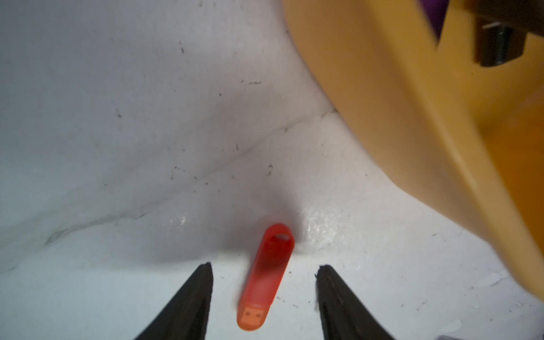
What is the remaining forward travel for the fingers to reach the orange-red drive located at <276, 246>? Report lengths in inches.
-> 0.4 inches
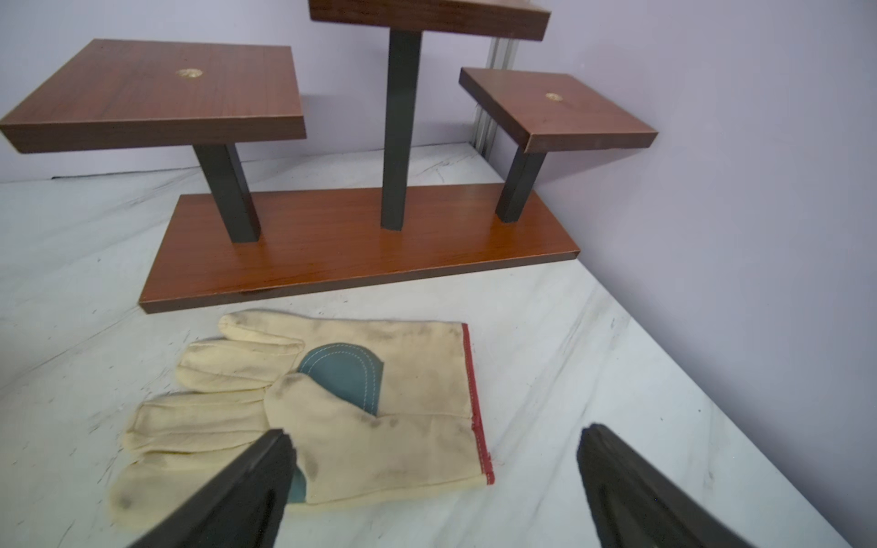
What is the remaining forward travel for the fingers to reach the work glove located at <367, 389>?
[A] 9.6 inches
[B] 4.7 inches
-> B
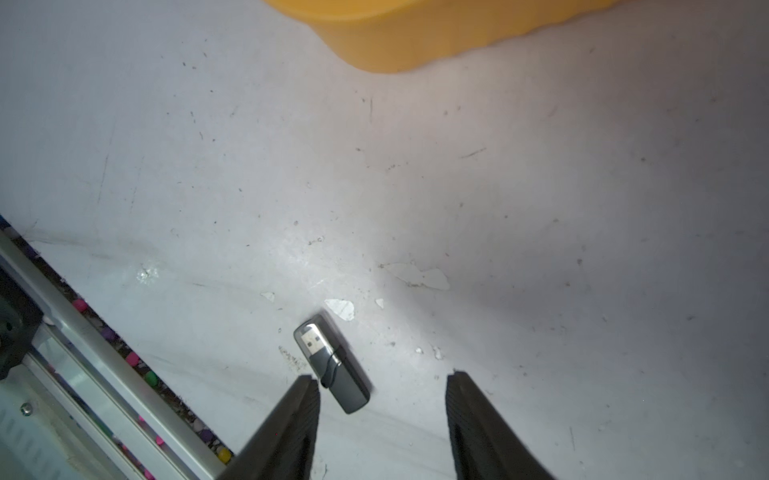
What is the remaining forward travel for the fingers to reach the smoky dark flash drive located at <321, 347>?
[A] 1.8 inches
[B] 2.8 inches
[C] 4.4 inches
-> A
